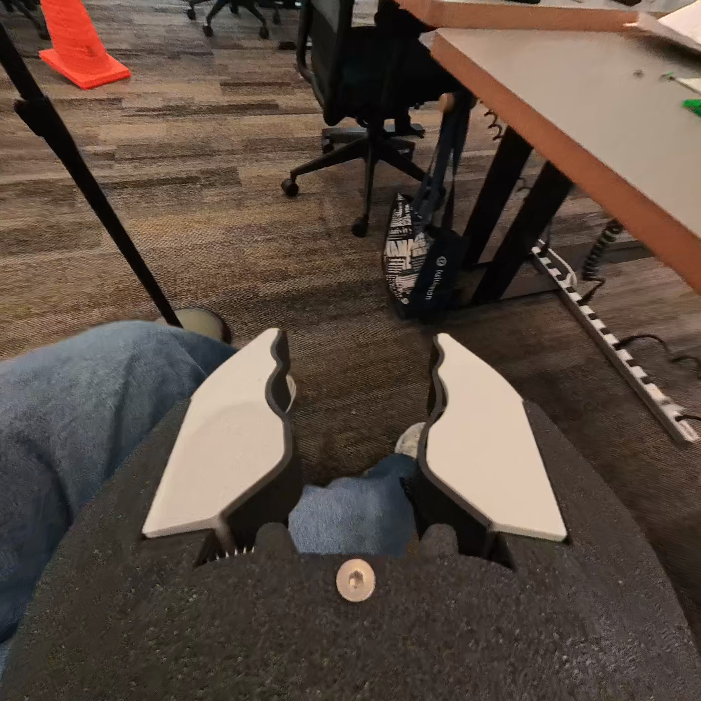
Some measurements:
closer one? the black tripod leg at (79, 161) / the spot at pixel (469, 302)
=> black tripod leg at (79, 161)
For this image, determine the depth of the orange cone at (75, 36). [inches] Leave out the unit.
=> 66.9
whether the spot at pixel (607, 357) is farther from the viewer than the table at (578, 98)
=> Yes.
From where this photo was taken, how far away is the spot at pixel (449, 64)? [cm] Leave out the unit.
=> 53.1
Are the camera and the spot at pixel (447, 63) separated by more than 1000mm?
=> No.
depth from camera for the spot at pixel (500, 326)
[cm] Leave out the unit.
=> 107.1
